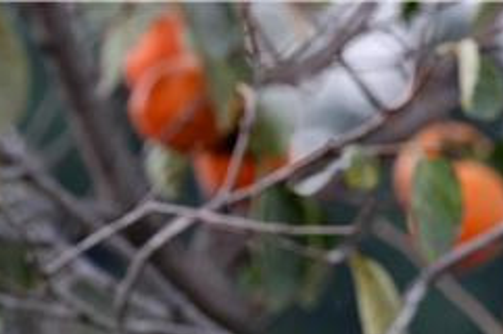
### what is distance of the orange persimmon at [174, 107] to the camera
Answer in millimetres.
2455 mm

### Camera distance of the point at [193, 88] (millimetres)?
2442 mm

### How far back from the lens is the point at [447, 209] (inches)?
82.7 in

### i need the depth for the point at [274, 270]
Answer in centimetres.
229.1 cm

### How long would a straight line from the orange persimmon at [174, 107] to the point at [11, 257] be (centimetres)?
19.6 cm

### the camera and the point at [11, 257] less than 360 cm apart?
yes

